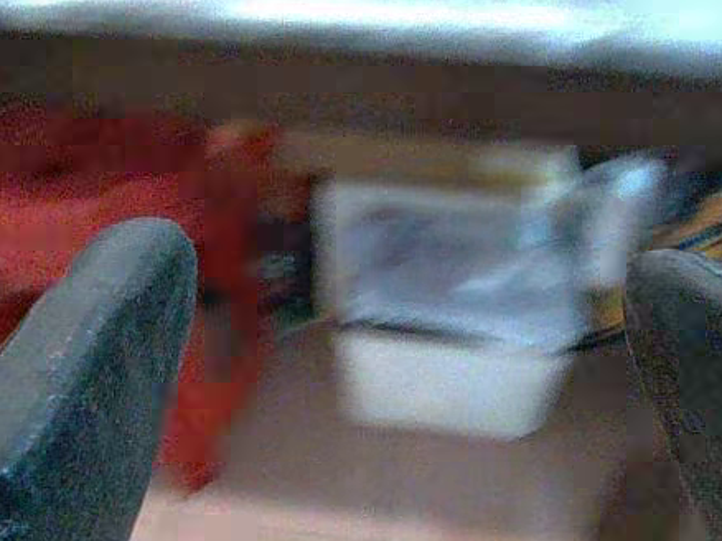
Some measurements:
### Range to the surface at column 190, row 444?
Roughly 88.9 centimeters

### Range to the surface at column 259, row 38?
Roughly 40.8 centimeters

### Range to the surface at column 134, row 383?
Roughly 7.9 centimeters

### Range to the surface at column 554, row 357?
Roughly 87.6 centimeters

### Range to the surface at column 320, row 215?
Roughly 106.0 centimeters

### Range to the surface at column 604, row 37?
Roughly 38.5 centimeters

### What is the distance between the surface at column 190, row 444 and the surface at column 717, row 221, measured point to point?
Roughly 72.0 centimeters

